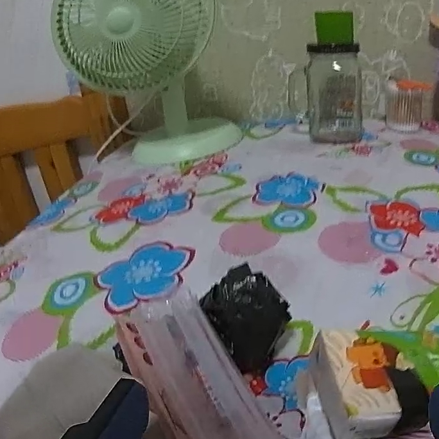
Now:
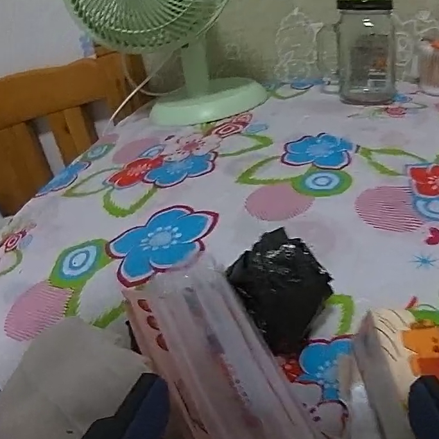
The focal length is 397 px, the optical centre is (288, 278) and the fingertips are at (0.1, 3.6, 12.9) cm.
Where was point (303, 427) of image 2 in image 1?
[267, 431]
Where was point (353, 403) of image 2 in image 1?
[309, 410]
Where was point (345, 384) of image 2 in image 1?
[303, 395]
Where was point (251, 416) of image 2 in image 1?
[224, 420]
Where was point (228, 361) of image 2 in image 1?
[203, 375]
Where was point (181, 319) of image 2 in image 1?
[163, 340]
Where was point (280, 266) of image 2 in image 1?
[244, 295]
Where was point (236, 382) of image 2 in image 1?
[210, 392]
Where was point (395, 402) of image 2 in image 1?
[340, 406]
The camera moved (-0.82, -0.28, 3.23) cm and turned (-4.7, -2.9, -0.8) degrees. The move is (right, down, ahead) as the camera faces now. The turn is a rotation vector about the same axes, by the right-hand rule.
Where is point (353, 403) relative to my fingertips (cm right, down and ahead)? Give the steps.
In image 1: (309, 410)
Lens distortion: small
Without the rotation = (309, 410) rotated by (4.7, 2.9, 0.8) degrees = (327, 376)
Shift in y = 376 − 403 = -27 px
Pixels from centre = 376 − 278 = 98 px
Depth = (focal length × move down − pixels from centre × move ahead) / shift = (397 × (-0.28) − 98 × 3.23) / (-27) = (-111.16 − 316.54) / (-27) = -427.7 / (-27) = 15.8 cm
Right of the camera ≈ 2.7 cm
Down from the camera ≈ 5.3 cm
Offset = (right, down, depth) − fingertips = (2.7, 5.3, 15.8) − (0.1, 3.6, 12.9) = (2.6, 1.7, 2.9) cm
Between the fingers? no
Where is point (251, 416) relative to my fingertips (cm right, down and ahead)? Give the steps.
In image 1: (224, 420)
Lens distortion: small
Without the rotation = (224, 420) rotated by (4.7, 2.9, 0.8) degrees = (244, 383)
Shift in y = 383 − 416 = -33 px
Pixels from centre = 383 − 278 = 105 px
Depth = (focal length × move down − pixels from centre × move ahead) / shift = (397 × (-0.28) − 105 × 3.23) / (-33) = (-111.16 − 339.15) / (-33) = -450.31 / (-33) = 13.6 cm
Right of the camera ≈ -1.3 cm
Down from the camera ≈ 5.0 cm
Offset = (right, down, depth) − fingertips = (-1.3, 5.0, 13.6) − (0.1, 3.6, 12.9) = (-1.4, 1.4, 0.7) cm
Between the fingers? maybe
